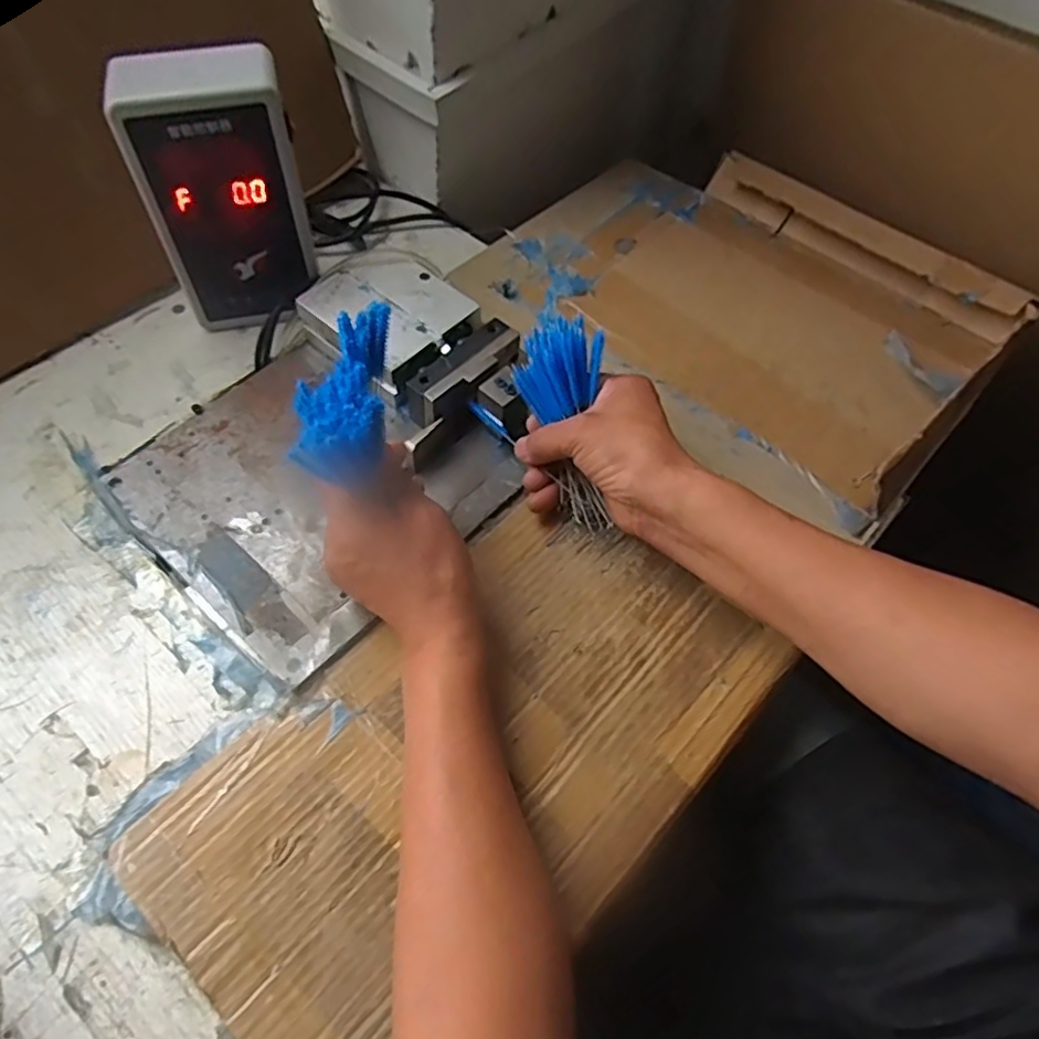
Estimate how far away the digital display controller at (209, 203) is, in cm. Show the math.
Edges: (183, 48), (251, 326)
Real span: about 21.6 cm
Span in the image = sqrt((251 - 183)^2 + (326 - 48)^2) = 286 px
Focal length: about 660 px
Depth = focal length * real span / span in the image = 660 * 21.6 / 286 = 49.8 cm
